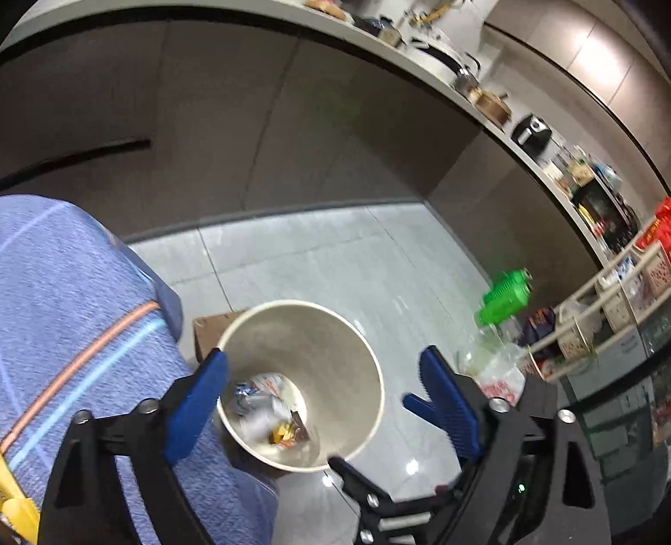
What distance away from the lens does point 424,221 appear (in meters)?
1.658

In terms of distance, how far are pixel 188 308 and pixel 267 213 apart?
0.505m

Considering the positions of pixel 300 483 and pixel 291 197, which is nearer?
pixel 300 483

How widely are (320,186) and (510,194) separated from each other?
1.155m

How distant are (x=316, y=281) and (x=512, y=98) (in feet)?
7.017

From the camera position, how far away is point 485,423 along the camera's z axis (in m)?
0.068

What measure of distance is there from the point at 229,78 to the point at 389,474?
3.907ft

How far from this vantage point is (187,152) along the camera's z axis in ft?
1.981

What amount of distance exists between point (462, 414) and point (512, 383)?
111.0cm

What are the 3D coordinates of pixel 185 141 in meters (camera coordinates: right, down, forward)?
(-0.396, -0.355, 0.570)

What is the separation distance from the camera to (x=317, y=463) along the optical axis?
0.237m

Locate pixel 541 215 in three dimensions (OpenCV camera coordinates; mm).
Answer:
(1214, -344, 1206)

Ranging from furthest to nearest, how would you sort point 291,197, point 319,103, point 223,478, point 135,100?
1. point 291,197
2. point 319,103
3. point 135,100
4. point 223,478

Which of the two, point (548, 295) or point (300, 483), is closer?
point (300, 483)

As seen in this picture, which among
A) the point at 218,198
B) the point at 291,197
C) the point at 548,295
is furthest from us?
the point at 548,295

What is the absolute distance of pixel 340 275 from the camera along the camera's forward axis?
104.9 cm

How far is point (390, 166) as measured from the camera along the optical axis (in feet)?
4.017

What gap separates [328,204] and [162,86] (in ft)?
2.978

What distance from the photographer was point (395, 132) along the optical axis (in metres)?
1.010

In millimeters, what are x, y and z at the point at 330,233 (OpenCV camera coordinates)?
(-21, -173, 1174)

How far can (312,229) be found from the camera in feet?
3.743

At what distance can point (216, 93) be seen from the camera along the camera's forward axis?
508 mm

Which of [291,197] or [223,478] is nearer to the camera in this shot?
[223,478]
